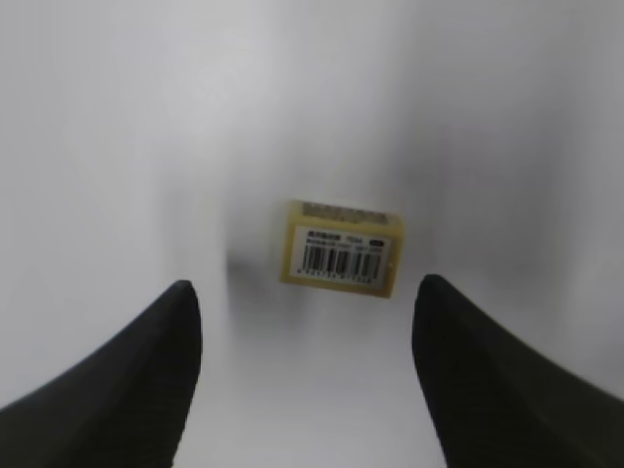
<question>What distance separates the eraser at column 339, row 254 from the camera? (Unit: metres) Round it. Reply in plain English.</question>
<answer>Looks like 0.13 m.</answer>
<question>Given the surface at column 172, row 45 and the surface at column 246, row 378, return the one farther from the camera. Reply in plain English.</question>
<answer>The surface at column 246, row 378 sits farther back.</answer>
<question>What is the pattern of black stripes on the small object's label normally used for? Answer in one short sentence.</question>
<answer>A barcode is scanned to identify a product.</answer>
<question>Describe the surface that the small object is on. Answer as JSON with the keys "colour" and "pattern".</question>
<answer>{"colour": "light grey", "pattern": "plain"}</answer>
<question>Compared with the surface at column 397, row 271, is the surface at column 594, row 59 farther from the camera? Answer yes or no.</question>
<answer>No</answer>
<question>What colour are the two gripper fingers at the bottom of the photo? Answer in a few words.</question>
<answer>Black</answer>
